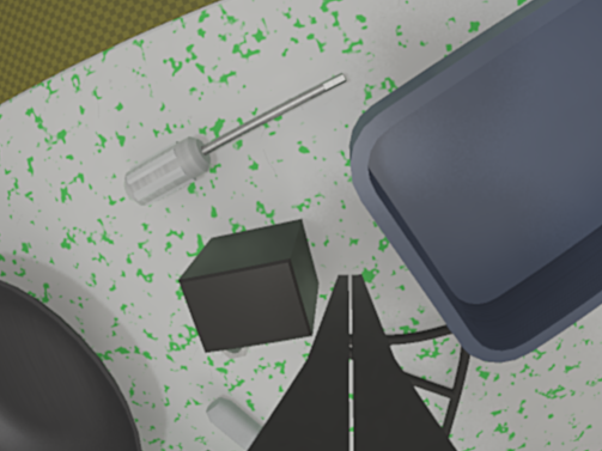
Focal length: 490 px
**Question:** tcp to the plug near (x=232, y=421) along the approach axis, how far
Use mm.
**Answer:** Estimated 66 millimetres.

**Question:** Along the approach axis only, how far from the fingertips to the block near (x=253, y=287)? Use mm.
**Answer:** Still 28 millimetres.

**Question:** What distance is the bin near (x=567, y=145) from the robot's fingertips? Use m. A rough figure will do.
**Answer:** Something like 0.14 metres.

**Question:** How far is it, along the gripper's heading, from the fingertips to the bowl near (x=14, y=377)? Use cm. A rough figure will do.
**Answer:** Looks like 7 centimetres.

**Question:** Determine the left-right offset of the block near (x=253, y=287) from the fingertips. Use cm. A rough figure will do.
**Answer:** That's 4 centimetres left.

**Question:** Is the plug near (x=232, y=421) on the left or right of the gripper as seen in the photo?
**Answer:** Pretty sure it's left.

